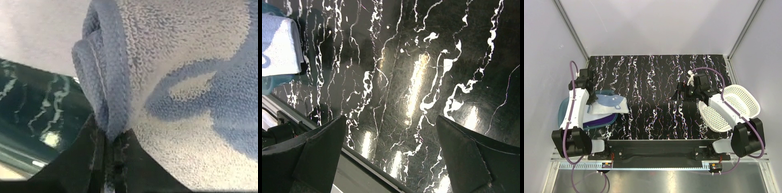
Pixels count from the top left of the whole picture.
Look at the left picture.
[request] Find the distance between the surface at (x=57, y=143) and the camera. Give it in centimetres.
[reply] 35.7 cm
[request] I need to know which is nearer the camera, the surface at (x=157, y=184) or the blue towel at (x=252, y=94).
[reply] The surface at (x=157, y=184)
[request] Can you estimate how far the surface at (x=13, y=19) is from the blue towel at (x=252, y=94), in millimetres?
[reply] 166 mm
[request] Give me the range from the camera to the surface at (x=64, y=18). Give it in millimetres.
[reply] 235 mm
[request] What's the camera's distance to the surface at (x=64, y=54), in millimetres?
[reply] 248 mm
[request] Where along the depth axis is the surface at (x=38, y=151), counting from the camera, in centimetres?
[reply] 36.7 cm
